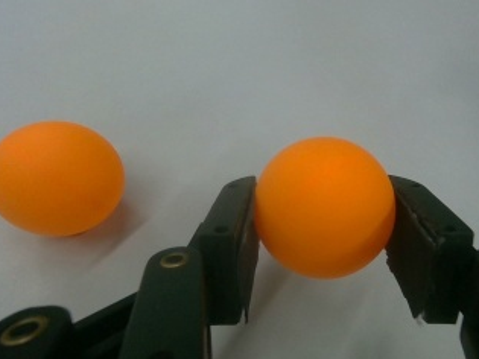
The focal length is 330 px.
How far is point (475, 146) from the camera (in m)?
0.20
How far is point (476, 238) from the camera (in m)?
0.16
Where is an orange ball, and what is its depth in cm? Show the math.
Pixel: (55, 178)
Endpoints: (54, 122), (54, 235)
Size in pixels = 235 − 122 = 113 px
Actual size ≈ 3.7 cm
Distance = focal length × actual size / size in pixels = 330 × 3.7 / 113 = 10.8 cm
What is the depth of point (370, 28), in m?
0.26
